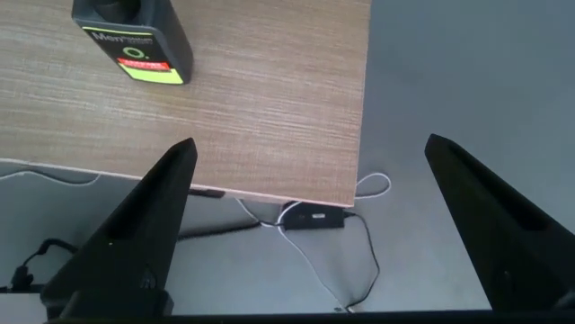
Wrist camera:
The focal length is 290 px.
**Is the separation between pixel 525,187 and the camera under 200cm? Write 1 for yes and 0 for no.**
1

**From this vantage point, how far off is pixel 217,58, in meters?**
0.322m.

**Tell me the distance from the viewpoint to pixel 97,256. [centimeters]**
6.8cm.

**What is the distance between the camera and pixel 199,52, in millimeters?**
321mm.

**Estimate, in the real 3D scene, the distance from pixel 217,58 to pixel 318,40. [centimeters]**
11.6cm.

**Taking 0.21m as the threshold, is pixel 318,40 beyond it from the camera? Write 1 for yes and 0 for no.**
1

